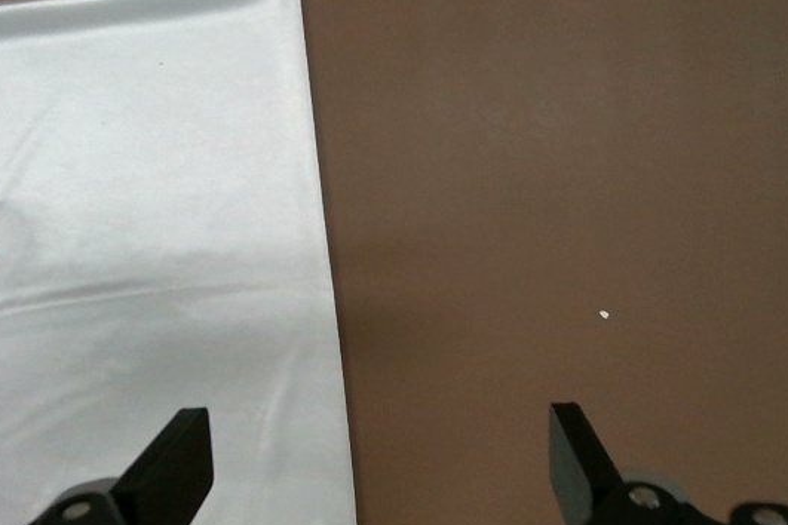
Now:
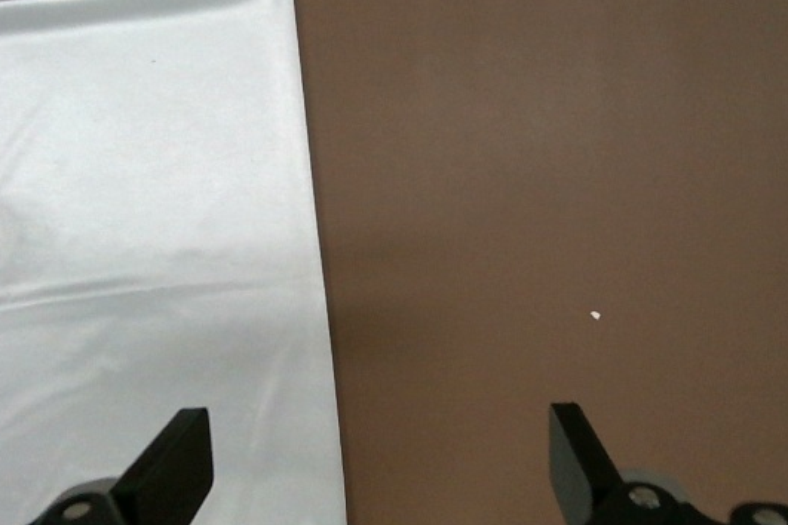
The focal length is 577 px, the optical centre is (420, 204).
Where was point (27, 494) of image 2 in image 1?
[37, 497]
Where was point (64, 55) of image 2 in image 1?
[72, 58]
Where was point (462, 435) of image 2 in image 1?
[471, 435]
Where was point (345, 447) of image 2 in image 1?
[354, 448]
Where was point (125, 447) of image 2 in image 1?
[134, 449]
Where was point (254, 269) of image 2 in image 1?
[263, 270]
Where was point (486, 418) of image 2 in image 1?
[495, 419]
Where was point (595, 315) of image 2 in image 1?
[604, 314]
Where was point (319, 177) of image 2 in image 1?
[327, 178]
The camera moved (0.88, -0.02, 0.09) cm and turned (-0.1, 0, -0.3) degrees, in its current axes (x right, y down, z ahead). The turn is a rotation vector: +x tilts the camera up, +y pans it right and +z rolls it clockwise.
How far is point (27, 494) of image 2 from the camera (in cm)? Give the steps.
Same point in image 1: (37, 497)
Lens distortion: small
Without the rotation = (37, 497) rotated by (0.1, 0, 0.3) degrees = (36, 494)
Disparity in x = 36 - 27 = 9 px, too small to triangulate
Depth ~ 64.8 cm
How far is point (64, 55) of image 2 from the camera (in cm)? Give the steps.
Same point in image 1: (72, 58)
Lens distortion: small
Without the rotation = (72, 58) rotated by (0.1, 0, 0.3) degrees = (73, 55)
Disparity in x = 73 - 64 = 9 px, too small to triangulate
Depth ~ 61.6 cm
